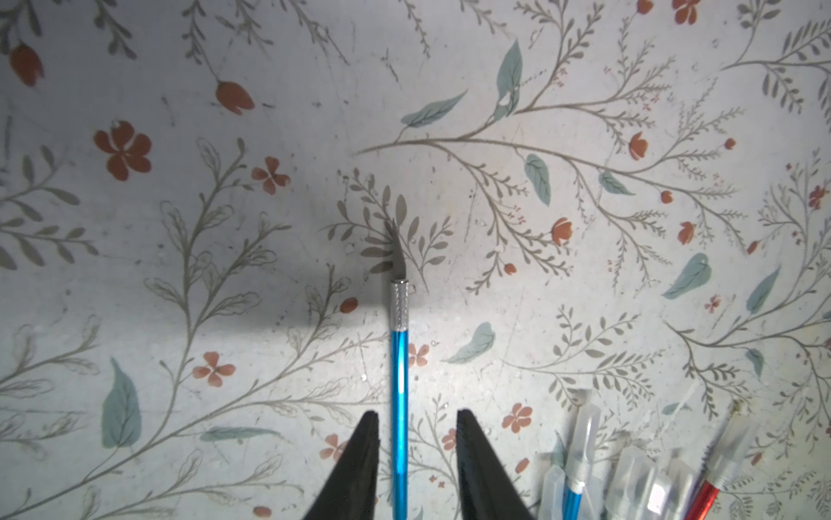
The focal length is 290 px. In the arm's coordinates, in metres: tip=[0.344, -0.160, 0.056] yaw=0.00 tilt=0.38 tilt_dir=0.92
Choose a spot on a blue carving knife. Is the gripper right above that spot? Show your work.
Blue carving knife: at (399, 313)
Where the gripper would land: (396, 370)
Offset right in the image ≈ 0.002 m
Offset up in the image ≈ 0.024 m
Image right, in the arm's axes = (cos(yaw), sin(yaw)) = (cos(0.00), sin(0.00)) = (1.000, 0.000)
Image up, in the arm's axes = (-sin(yaw), cos(yaw)) = (0.000, 1.000)
Move = offset right × image right + offset up × image up = 0.002 × (1.000, 0.000) + 0.024 × (0.000, 1.000) = (0.002, 0.024) m
Goal = tip + move = (0.344, -0.160) + (0.002, 0.024) = (0.346, -0.136) m
Length of the move = √(0.002² + 0.024²) = 0.024 m
Lined up (within 0.02 m)? 0.024 ≥ 0.02, so no
